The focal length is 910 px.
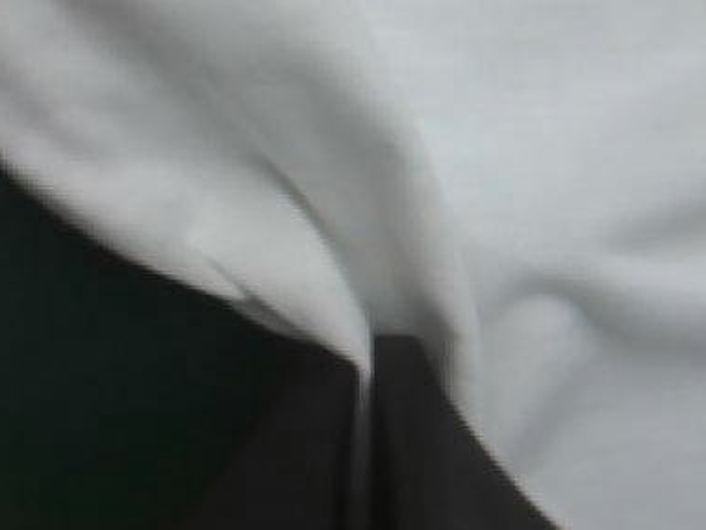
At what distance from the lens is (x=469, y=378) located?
12.2 centimetres

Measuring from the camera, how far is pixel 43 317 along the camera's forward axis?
4.50 inches

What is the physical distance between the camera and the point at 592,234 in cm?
12.3

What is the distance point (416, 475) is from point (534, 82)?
0.193 ft

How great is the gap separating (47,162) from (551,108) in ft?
0.212

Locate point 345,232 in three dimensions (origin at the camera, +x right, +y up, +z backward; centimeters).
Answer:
(-0.1, 0.4, -11.6)

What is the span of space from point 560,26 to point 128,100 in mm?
58

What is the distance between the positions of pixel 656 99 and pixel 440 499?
6.9cm

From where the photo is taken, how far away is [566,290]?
124mm

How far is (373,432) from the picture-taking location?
0.340 feet

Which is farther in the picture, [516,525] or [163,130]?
[163,130]

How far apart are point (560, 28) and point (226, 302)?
5.7cm

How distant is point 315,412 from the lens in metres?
0.097

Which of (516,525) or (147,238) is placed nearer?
(516,525)

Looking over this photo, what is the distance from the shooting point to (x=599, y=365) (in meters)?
0.130

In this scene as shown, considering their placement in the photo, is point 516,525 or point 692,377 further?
point 692,377

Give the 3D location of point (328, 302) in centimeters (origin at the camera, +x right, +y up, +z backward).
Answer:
(-0.3, -0.5, -11.5)

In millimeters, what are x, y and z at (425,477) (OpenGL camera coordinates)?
(7, -19, -85)

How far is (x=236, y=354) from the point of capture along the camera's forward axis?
120 mm

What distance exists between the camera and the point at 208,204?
0.369 ft

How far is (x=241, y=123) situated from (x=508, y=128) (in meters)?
0.035
